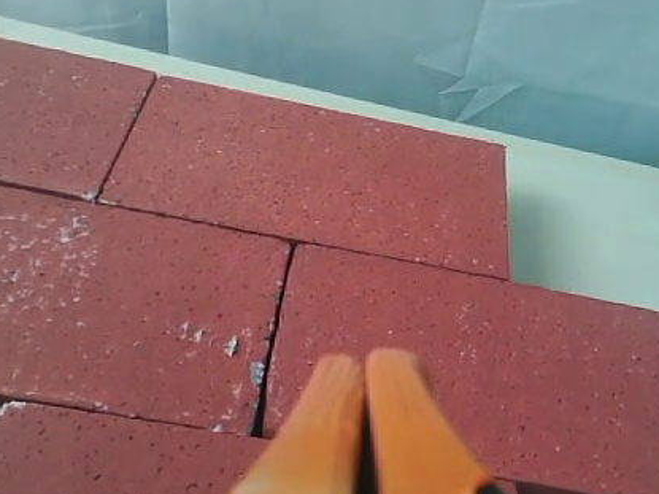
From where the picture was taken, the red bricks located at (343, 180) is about 48.1 centimeters away.
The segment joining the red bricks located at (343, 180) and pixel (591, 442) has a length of 20.5 centimeters.
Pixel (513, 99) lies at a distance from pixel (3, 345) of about 41.1 centimeters.
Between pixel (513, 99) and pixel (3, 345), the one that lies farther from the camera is pixel (513, 99).
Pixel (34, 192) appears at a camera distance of 44.2 centimeters.
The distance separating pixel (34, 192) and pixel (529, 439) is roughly 29.4 centimeters.
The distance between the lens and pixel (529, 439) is 38.7 centimeters.
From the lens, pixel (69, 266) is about 41.4 centimeters away.
